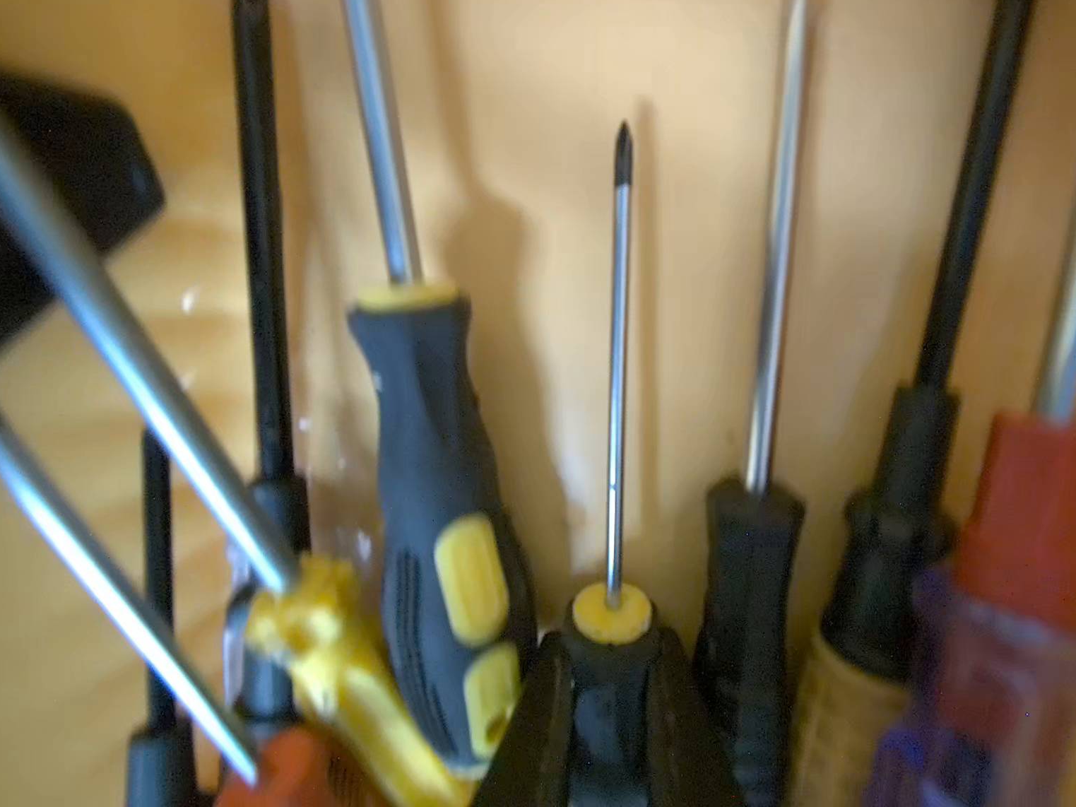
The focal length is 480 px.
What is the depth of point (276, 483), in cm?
8.3
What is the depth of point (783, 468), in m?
0.086
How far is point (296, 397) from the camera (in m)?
0.099
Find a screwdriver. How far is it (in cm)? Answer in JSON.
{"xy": [459, 622], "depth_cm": 7.2}
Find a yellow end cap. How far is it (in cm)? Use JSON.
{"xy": [619, 625], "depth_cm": 8.3}
